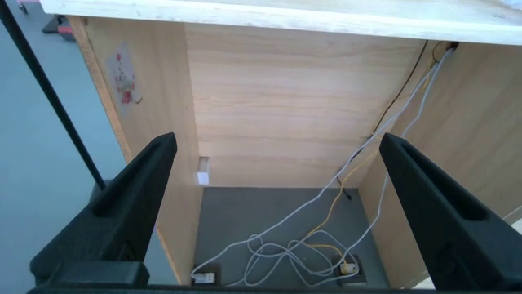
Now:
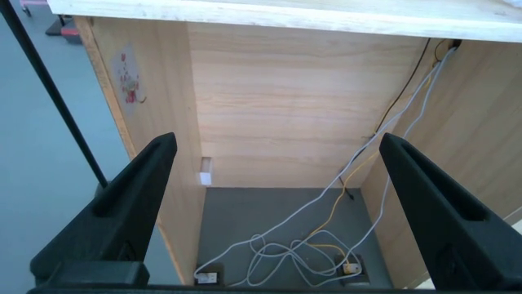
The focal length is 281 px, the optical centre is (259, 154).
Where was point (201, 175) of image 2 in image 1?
[199, 174]
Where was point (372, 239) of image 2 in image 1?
[369, 239]
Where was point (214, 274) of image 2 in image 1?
[211, 274]
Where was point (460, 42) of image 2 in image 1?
[457, 44]
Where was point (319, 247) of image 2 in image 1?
[316, 247]
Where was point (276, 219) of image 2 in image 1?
[274, 219]
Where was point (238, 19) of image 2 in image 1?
[234, 20]
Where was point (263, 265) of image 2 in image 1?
[261, 265]
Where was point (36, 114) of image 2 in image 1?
[32, 113]
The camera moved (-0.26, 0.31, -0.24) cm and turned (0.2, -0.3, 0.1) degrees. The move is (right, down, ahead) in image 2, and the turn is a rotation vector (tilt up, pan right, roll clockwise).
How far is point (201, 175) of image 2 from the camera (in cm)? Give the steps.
Same point in image 1: (199, 174)
Lens distortion: small
Without the rotation = (199, 174) rotated by (-0.2, 0.3, -0.1) degrees = (201, 175)
Disparity in x = 201 − 201 = 0 px, too small to triangulate
Estimated depth ≈ 106.8 cm
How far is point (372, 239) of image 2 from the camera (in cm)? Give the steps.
Same point in image 1: (369, 239)
Lens distortion: small
Without the rotation = (369, 239) rotated by (-0.2, 0.3, -0.1) degrees = (371, 240)
Disparity in x = 371 − 372 = -1 px, too small to triangulate
Estimated depth ≈ 116.3 cm
